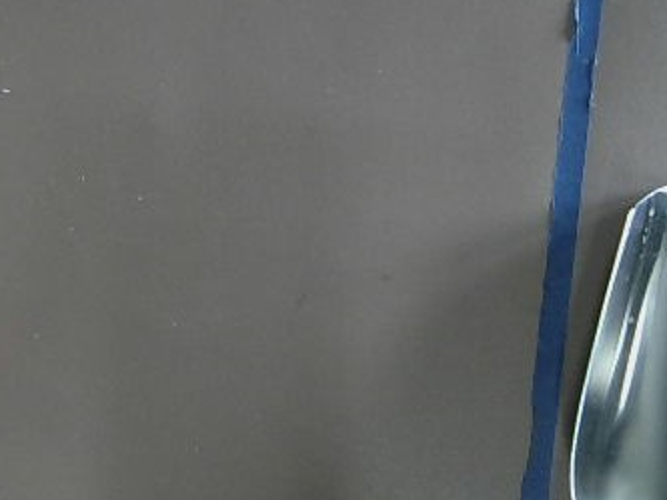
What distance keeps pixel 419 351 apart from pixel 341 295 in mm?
35

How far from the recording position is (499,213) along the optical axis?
0.337 m

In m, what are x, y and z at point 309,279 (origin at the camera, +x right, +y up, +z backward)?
(-0.009, -0.011, -0.344)

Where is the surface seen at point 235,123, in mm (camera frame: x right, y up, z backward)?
(-37, 47, -344)

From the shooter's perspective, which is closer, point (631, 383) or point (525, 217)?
point (631, 383)

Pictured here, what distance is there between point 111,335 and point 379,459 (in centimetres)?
11.2

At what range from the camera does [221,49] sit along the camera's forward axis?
343mm

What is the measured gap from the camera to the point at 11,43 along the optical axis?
1.145 ft

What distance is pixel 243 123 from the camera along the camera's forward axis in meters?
0.343

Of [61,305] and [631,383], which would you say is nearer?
[631,383]

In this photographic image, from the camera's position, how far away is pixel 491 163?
13.27 inches

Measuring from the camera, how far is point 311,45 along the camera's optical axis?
1.116 ft

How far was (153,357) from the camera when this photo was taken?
35.0cm

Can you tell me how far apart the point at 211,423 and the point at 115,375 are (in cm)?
4.1

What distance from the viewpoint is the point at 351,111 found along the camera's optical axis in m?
0.340

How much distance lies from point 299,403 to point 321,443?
17 millimetres

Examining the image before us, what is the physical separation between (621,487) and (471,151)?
0.126 meters

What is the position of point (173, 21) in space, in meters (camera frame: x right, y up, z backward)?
(-0.060, 0.086, -0.344)

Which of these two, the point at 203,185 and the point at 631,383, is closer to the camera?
the point at 631,383

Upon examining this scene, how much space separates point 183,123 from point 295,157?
0.044 m

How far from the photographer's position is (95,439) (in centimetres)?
35.3
